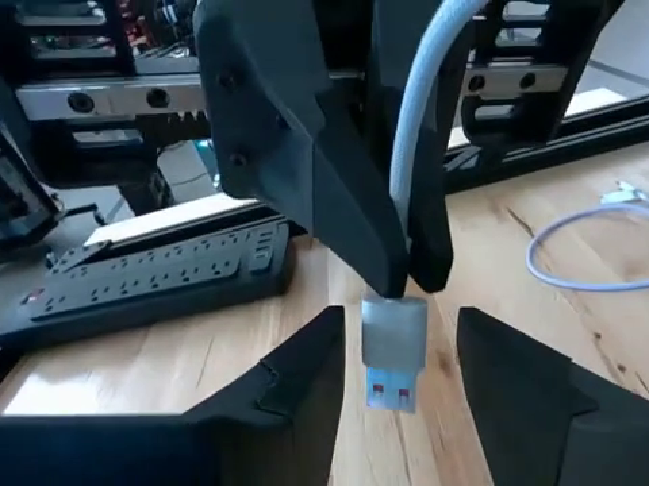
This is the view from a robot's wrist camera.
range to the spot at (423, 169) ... 9.2 centimetres
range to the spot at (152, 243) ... 56.4 centimetres
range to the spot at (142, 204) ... 264.2 centimetres
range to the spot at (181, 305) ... 41.0 centimetres
